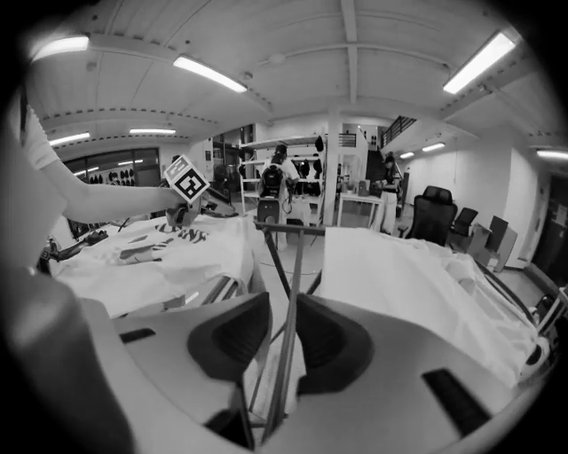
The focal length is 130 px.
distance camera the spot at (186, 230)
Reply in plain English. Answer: From the lens, the spot at (186, 230) is about 0.31m away.
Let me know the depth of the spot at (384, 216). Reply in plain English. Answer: Seen from the camera, the spot at (384, 216) lies at a depth of 2.39m.
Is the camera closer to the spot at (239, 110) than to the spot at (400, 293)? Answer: No
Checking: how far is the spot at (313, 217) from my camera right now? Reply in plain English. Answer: The camera depth at the spot at (313, 217) is 2.86m.
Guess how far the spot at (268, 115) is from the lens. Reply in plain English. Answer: In camera coordinates, the spot at (268, 115) has a depth of 2.80m.
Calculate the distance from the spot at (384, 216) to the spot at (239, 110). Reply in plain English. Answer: The spot at (239, 110) lies at a distance from the spot at (384, 216) of about 4.33m.
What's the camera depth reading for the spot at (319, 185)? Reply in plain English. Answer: From where the picture was taken, the spot at (319, 185) is about 2.46m away.
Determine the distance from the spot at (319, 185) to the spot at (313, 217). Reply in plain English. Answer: Measured point to point, the spot at (319, 185) and the spot at (313, 217) are 0.71m apart.
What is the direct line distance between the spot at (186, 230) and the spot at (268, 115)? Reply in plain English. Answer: The segment joining the spot at (186, 230) and the spot at (268, 115) has a length of 3.84m.
